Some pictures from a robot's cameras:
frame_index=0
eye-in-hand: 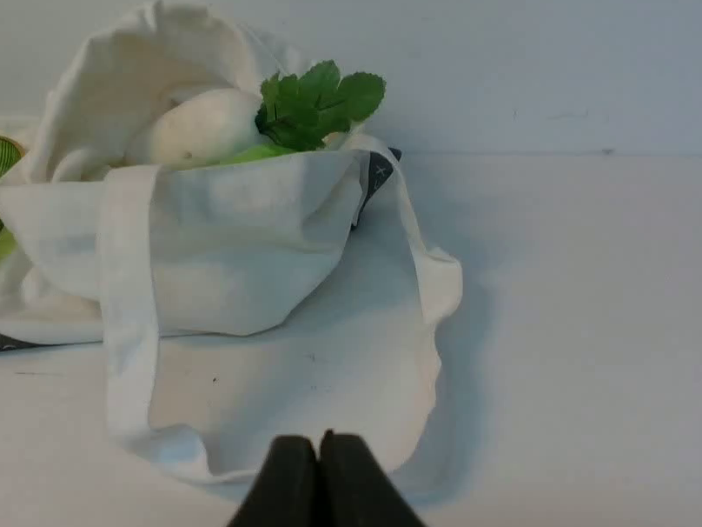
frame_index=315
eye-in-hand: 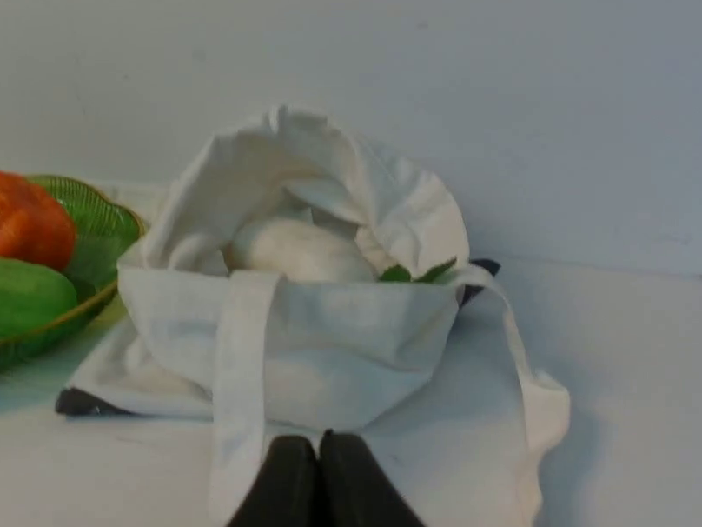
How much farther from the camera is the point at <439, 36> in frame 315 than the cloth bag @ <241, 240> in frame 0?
5.8 inches

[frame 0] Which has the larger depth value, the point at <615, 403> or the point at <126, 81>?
The point at <126, 81>

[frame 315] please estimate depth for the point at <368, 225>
20.2 inches

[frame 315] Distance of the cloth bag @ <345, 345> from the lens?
15.5 inches

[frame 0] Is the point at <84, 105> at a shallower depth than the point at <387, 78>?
Yes

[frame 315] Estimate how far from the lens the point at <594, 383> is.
18.4 inches

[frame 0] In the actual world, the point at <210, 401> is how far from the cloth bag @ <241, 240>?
3.0 inches

